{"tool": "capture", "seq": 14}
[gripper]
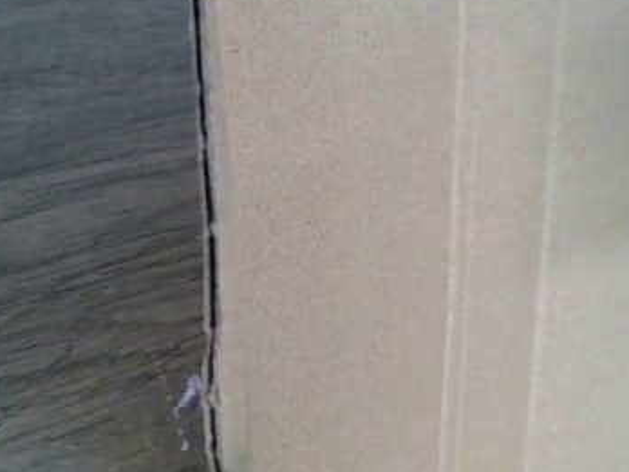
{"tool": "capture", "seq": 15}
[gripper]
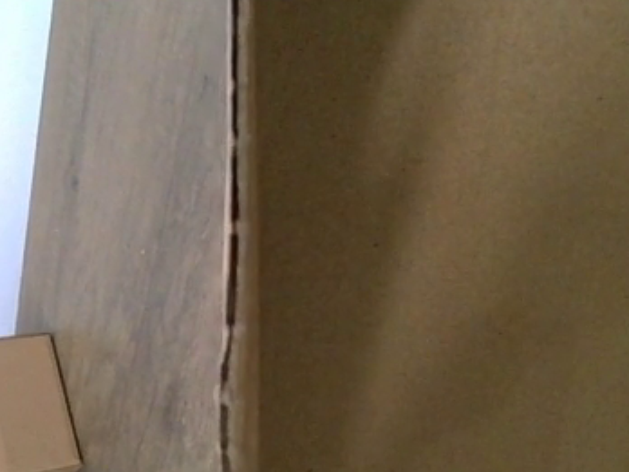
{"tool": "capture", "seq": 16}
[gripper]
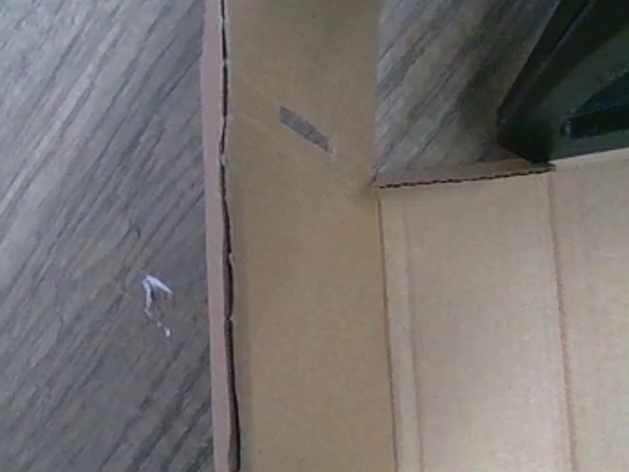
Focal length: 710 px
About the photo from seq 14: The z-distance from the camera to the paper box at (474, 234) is 22cm.
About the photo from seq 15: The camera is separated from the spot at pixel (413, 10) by 15cm.
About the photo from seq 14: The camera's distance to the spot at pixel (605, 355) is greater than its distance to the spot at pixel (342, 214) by 6cm.
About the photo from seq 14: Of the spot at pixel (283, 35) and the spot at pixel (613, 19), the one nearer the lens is the spot at pixel (283, 35).
